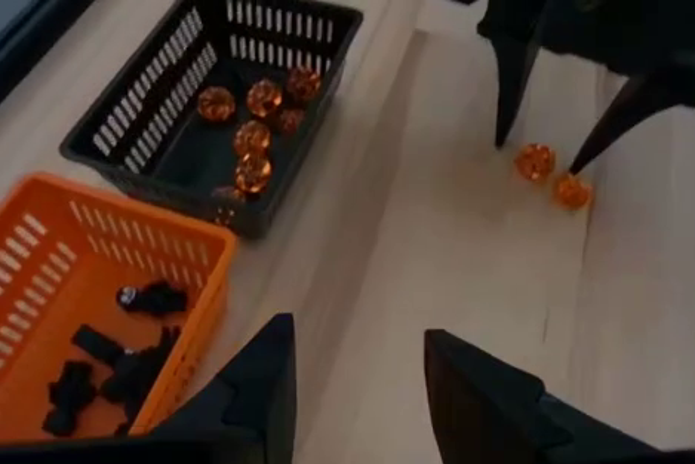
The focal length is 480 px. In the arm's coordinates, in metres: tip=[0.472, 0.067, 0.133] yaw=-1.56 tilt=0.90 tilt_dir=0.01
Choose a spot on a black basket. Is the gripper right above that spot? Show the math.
Black basket: at (227, 43)
Going straight down, the gripper lands at: (366, 461)
Gap right in the image ≈ -0.090 m
Gap up in the image ≈ 0.264 m
Image right, in the arm's axes = (cos(yaw), sin(yaw)) = (cos(-1.56), sin(-1.56)) = (0.011, -1.000)
Image up, in the arm's axes = (-sin(yaw), cos(yaw)) = (1.000, 0.011)
Move = gap right × image right + gap up × image up = -0.090 × (0.011, -1.000) + 0.264 × (1.000, 0.011) = (0.263, 0.093) m
Goal = tip + move = (0.472, 0.067) + (0.263, 0.093) = (0.735, 0.160) m
Distance to move = √(0.263² + 0.093²) = 0.279 m
Lined up (within 0.02 m)? 0.279 ≥ 0.02, so no
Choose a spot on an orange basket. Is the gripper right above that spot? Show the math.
Orange basket: at (73, 242)
Going straight down, the gripper lands at: (366, 461)
Gap right in the image ≈ -0.155 m
Gap up in the image ≈ 0.106 m
Image right, in the arm's axes = (cos(yaw), sin(yaw)) = (cos(-1.56), sin(-1.56)) = (0.011, -1.000)
Image up, in the arm's axes = (-sin(yaw), cos(yaw)) = (1.000, 0.011)
Move = gap right × image right + gap up × image up = -0.155 × (0.011, -1.000) + 0.106 × (1.000, 0.011) = (0.104, 0.156) m
Goal = tip + move = (0.472, 0.067) + (0.104, 0.156) = (0.576, 0.223) m
Distance to move = √(0.104² + 0.156²) = 0.187 m
Lined up (within 0.02 m)? 0.187 ≥ 0.02, so no
